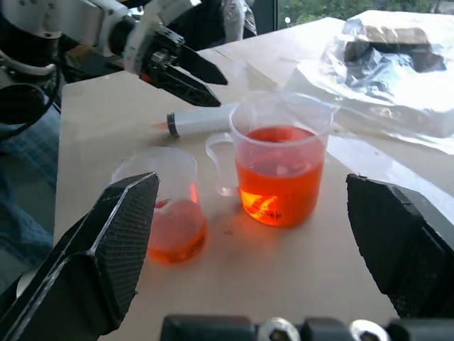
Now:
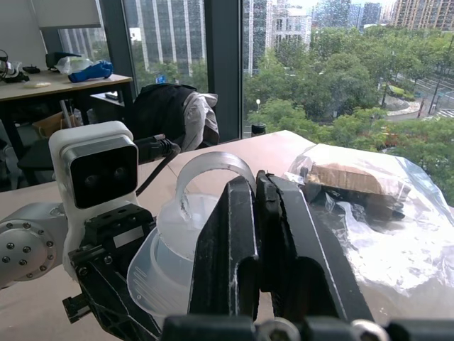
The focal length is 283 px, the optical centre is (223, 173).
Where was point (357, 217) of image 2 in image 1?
[402, 64]
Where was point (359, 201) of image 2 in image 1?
[405, 51]
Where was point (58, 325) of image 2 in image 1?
[160, 148]
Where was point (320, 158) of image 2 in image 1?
[369, 20]
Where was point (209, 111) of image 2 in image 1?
[247, 10]
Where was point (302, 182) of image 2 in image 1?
[352, 41]
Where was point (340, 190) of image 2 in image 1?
[387, 45]
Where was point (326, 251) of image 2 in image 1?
on the gripper
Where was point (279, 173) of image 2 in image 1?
[324, 51]
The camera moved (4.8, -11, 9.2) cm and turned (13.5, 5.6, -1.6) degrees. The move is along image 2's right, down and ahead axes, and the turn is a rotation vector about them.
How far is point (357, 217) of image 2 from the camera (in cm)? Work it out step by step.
Match in image 1: (402, 64)
Lens distortion: small
Corrected for the turn = (402, 64) rotated by (-13.5, -5.6, 1.6) degrees = (359, 143)
Disparity in y = 143 - 217 = -74 px
Pixels from centre = 143 - 173 = -30 px
Depth = (focal length × move down - pixels from centre × move ahead) / disparity = (283 × (-11) - (-30) × 9.2) / (-74) = (-3113 - (-276)) / (-74) = -2837 / (-74) = 38.3 cm
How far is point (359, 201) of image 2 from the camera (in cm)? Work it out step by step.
Match in image 1: (405, 51)
Lens distortion: small
Corrected for the turn = (405, 51) rotated by (-13.5, -5.6, 1.6) degrees = (360, 132)
Disparity in y = 132 - 201 = -69 px
Pixels from centre = 132 - 173 = -41 px
Depth = (focal length × move down - pixels from centre × move ahead) / disparity = (283 × (-11) - (-41) × 9.2) / (-69) = (-3113 - (-377.2)) / (-69) = -2735.8 / (-69) = 39.6 cm
